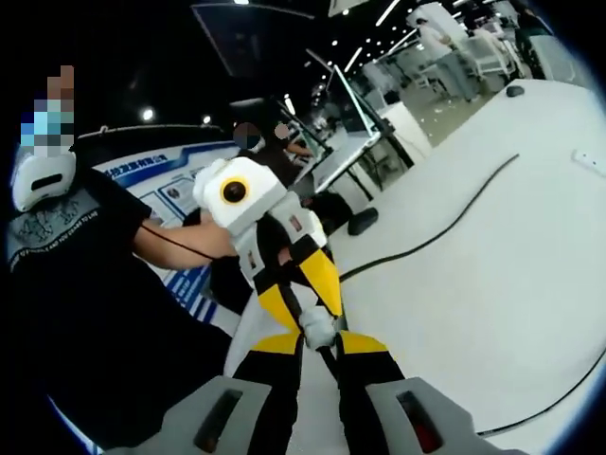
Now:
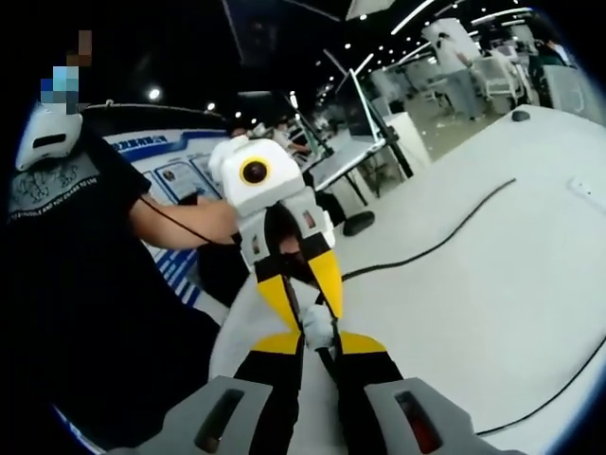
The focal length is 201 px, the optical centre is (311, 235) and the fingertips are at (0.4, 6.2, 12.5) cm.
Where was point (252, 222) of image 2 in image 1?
[245, 238]
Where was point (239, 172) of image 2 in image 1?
[220, 195]
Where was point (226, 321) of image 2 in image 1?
[237, 332]
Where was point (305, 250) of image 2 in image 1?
[294, 254]
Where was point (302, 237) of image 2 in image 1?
[291, 242]
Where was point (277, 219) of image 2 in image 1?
[268, 230]
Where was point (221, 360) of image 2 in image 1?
[233, 369]
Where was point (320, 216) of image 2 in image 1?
[306, 218]
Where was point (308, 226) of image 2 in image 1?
[295, 230]
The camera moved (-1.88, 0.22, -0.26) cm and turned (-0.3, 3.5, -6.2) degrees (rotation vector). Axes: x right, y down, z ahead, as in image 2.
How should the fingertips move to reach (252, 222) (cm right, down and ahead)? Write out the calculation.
Same point in image 1: (245, 238)
Lens distortion: small
With the camera's turn undone = (245, 238) rotated by (0.3, -3.5, 6.2) degrees = (231, 229)
Parallax in x = 231 - 252 = -21 px
Pixels from centre = 231 - 311 = -80 px
Depth = (focal length * move right - pixels from centre * move ahead) / parallax = (201 * (-1.88) - (-80) * (-0.26)) / (-21) = (-377.88 - 20.8) / (-21) = -398.68 / (-21) = 19.0 cm
Right of the camera ~ -5.8 cm
Down from the camera ~ -1.3 cm
Offset = (right, down, depth) - fingertips = (-5.8, -1.3, 19.0) - (0.4, 6.2, 12.5) = (-6.2, -7.5, 6.5) cm
If I closed now, would that point be between the fingertips? no
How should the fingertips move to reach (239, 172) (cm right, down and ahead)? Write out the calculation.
Same point in image 1: (220, 195)
Lens distortion: small
With the camera's turn undone = (220, 195) rotated by (0.3, -3.5, 6.2) degrees = (210, 182)
Parallax in x = 210 - 239 = -29 px
Pixels from centre = 210 - 311 = -101 px
Depth = (focal length * move right - pixels from centre * move ahead) / parallax = (201 * (-1.88) - (-101) * (-0.26)) / (-29) = (-377.88 - 26.26) / (-29) = -404.14 / (-29) = 13.9 cm
Right of the camera ~ -5.5 cm
Down from the camera ~ -4.7 cm
Offset = (right, down, depth) - fingertips = (-5.5, -4.7, 13.9) - (0.4, 6.2, 12.5) = (-5.9, -10.9, 1.4) cm
If I closed now, would that point be between the fingertips? no
